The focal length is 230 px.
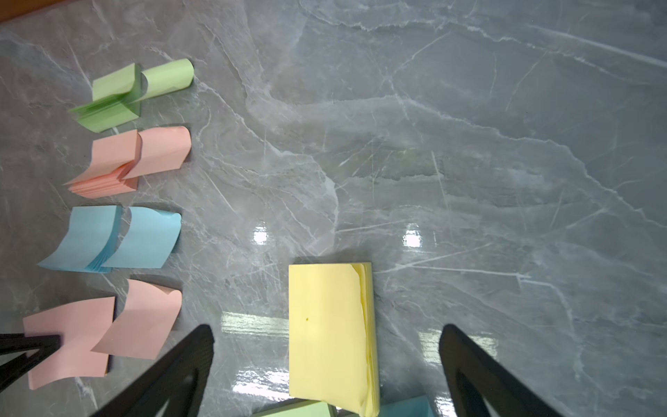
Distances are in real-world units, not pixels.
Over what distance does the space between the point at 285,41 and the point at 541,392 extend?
386mm

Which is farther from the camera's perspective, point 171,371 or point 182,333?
point 182,333

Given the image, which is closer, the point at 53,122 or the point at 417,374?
the point at 417,374

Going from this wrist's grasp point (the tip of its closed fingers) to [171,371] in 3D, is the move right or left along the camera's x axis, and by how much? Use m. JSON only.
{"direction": "left", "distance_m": 0.048}

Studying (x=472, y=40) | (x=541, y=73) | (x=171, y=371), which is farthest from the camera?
(x=472, y=40)

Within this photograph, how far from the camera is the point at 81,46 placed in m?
0.381

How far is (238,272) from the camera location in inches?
9.52

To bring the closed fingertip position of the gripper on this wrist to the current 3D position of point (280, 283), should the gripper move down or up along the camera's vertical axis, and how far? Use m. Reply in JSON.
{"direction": "down", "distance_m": 0.022}

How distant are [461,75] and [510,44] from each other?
49 mm

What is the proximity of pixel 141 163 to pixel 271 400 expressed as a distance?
11.57 inches

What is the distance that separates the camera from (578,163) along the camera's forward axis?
18.6cm

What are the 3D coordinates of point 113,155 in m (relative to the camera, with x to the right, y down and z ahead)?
(-0.282, -0.059, 0.310)

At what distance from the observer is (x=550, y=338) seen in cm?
17.2

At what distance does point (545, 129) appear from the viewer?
0.196 meters

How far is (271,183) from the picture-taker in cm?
25.1

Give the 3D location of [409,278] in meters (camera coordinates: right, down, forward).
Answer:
(0.072, 0.060, 0.201)

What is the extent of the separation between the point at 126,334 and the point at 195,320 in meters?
0.073

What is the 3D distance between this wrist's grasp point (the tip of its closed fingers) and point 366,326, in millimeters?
93

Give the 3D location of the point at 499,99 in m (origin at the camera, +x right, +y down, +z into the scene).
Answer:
(0.155, -0.087, 0.209)

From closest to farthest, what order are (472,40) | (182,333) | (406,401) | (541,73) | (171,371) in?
(171,371), (406,401), (541,73), (472,40), (182,333)

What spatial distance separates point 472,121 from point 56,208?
536 millimetres

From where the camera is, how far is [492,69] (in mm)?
215

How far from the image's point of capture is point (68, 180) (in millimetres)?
334

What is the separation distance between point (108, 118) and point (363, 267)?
38.1 cm

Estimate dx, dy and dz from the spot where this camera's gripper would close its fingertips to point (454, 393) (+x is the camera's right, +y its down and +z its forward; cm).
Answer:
(4.6, 1.4, -0.9)

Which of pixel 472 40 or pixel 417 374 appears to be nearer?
pixel 417 374

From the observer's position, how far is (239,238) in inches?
9.79
